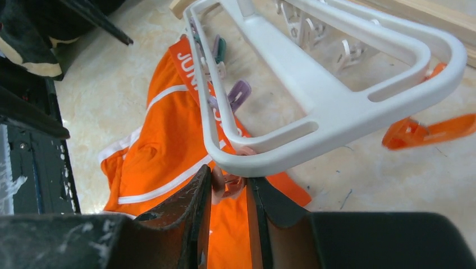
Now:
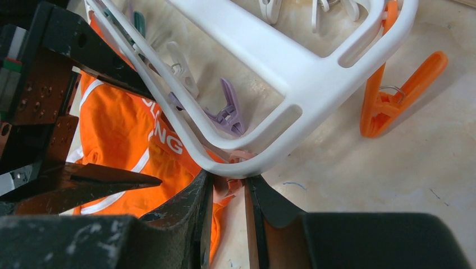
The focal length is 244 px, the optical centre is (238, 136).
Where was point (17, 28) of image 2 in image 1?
moved
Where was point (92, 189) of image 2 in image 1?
moved
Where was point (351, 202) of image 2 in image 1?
[386, 156]
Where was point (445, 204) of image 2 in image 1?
[444, 155]
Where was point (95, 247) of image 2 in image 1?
on the gripper
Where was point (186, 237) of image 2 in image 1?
on the gripper
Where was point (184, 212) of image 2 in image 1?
on the gripper
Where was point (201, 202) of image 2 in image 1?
on the gripper
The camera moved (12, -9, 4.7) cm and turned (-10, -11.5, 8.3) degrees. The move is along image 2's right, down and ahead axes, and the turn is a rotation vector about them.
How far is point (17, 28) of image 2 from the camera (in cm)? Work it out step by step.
In image 1: it moved, so can't triangulate
Depth by eye ≈ 11.5 cm
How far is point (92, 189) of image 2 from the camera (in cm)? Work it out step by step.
In image 1: it moved, so can't triangulate
Depth by eye ≈ 16.8 cm
